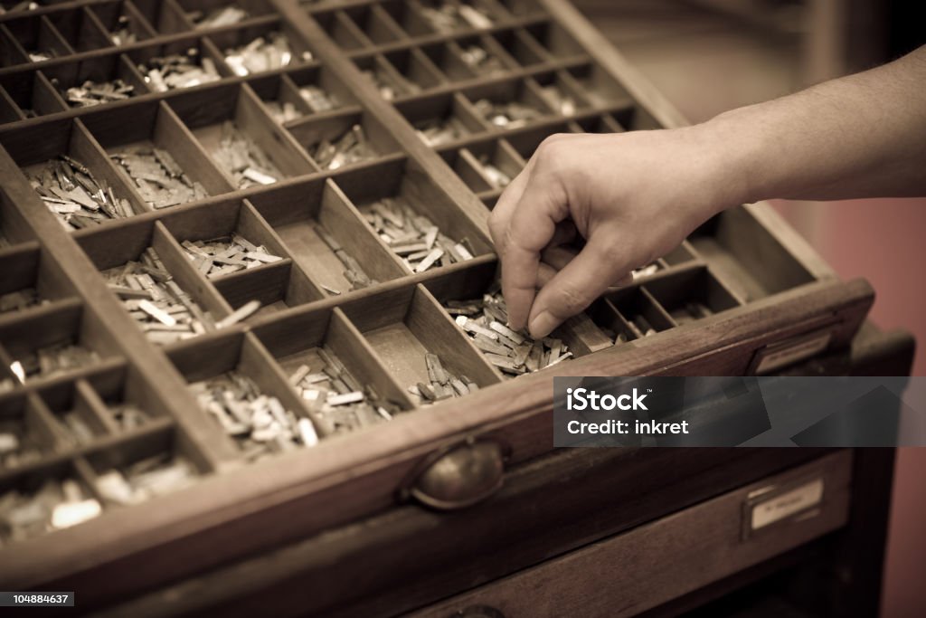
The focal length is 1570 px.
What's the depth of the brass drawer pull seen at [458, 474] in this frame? 39.3 inches.
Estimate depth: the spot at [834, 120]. 43.6 inches.
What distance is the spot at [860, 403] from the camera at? 48.0 inches.
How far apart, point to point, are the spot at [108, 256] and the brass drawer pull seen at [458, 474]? 11.6 inches.
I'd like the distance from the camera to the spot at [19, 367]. 39.8 inches.
